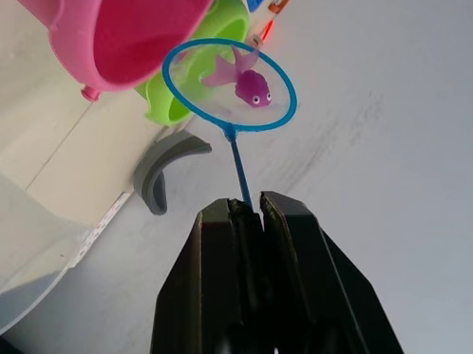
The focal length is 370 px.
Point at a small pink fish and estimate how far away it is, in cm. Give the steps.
Location: (252, 86)
Endpoints: (215, 59), (267, 84)
Span in the image = sqrt((267 - 215)^2 + (84 - 59)^2) = 58 px
True span ≈ 3.5 cm
Depth = focal length * true span / span in the image = 370 * 3.5 / 58 = 22.3 cm
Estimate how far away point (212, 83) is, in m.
0.218
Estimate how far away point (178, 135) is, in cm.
72.7
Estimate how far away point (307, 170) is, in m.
0.791
